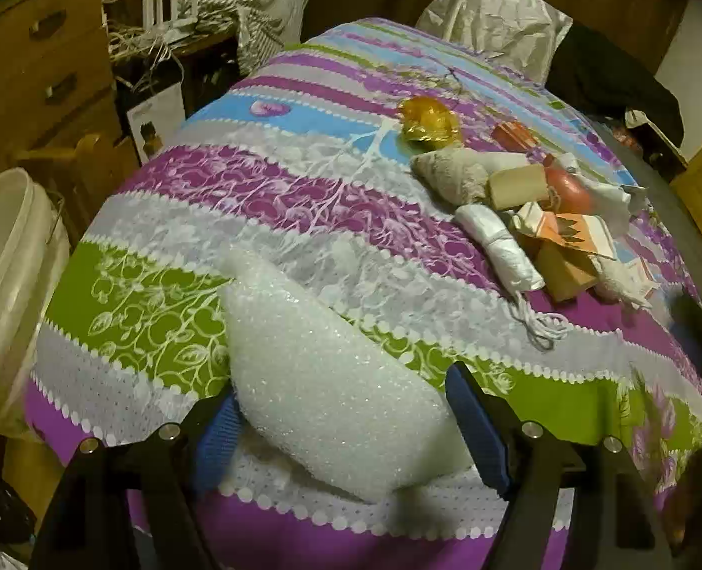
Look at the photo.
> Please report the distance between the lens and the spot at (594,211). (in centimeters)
25.2
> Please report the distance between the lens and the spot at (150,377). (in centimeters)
11.0
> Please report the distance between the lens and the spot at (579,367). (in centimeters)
17.0
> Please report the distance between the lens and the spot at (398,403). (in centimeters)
9.2
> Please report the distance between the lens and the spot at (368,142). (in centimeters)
25.9
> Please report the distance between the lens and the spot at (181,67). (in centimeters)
66.5
